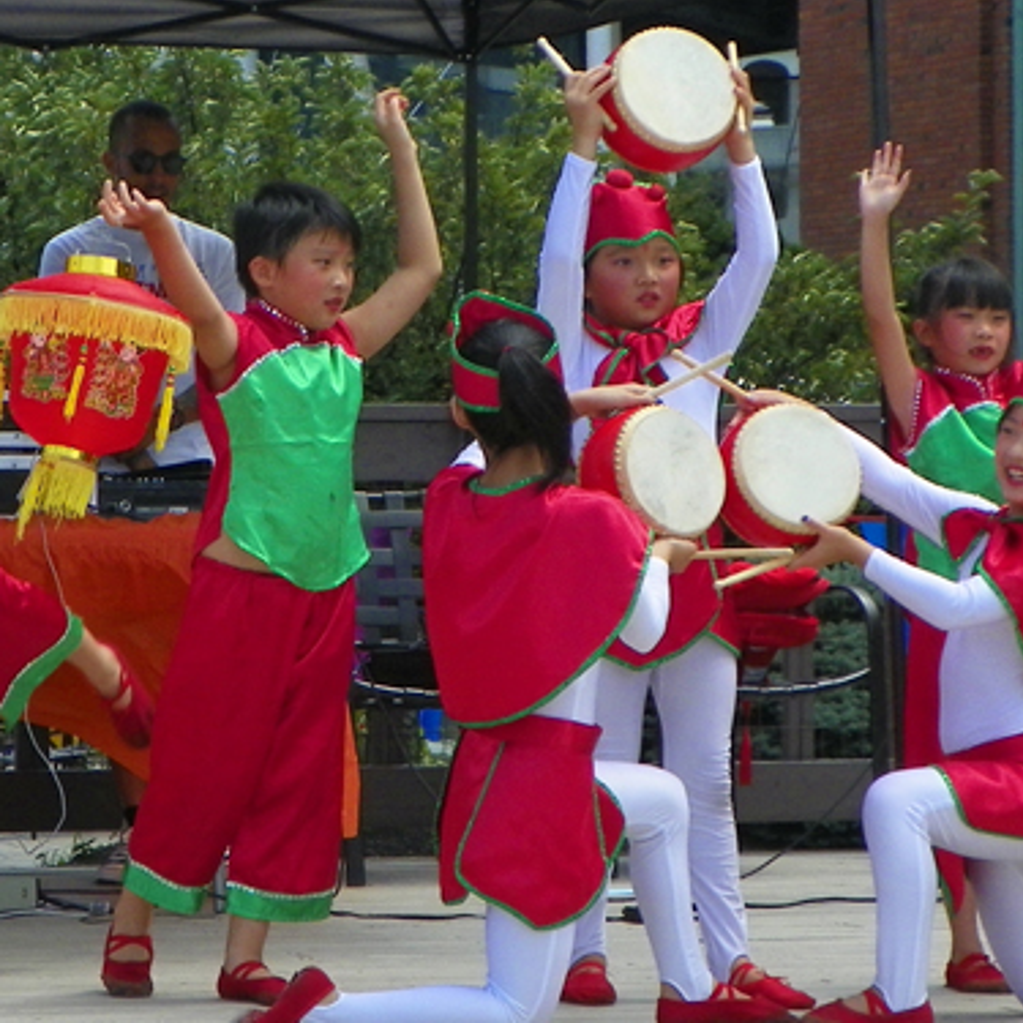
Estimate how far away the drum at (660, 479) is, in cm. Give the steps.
Opposite edges: (593, 429), (720, 508)
Physical span ≈ 25.2 cm
Apparent span = √((720 − 593)² + (508 − 429)²) = 150 px
Focal length ≈ 4530 px
Depth = focal length × physical span / apparent span = 4530 × 25.2 / 150 = 761.0 cm
